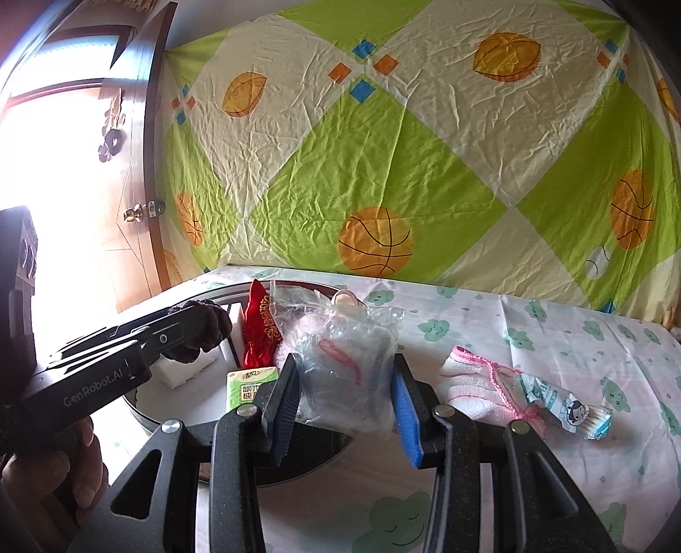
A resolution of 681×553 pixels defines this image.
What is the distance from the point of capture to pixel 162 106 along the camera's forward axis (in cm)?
54.7

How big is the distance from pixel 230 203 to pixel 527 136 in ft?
2.139

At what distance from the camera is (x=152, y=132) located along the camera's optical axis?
57.5 centimetres

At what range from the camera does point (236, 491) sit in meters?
0.043

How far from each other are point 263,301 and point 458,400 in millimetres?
227

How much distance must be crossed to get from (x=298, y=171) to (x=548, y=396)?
53.4 cm

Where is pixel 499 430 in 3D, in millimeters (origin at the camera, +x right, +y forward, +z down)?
(51, 66, 45)

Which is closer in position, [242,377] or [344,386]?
[344,386]

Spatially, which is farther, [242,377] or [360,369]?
[242,377]

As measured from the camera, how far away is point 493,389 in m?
0.166

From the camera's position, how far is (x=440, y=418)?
71 mm

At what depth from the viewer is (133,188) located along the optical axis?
646 millimetres

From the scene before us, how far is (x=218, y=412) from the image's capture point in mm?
208

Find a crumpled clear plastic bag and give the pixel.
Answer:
(345, 352)

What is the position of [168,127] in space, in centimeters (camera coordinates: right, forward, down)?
(-55.8, 56.9, -52.8)

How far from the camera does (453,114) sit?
0.331 meters

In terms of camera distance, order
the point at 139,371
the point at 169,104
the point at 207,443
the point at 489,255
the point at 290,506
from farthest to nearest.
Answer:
the point at 169,104
the point at 489,255
the point at 290,506
the point at 139,371
the point at 207,443

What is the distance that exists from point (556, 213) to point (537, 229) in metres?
0.052
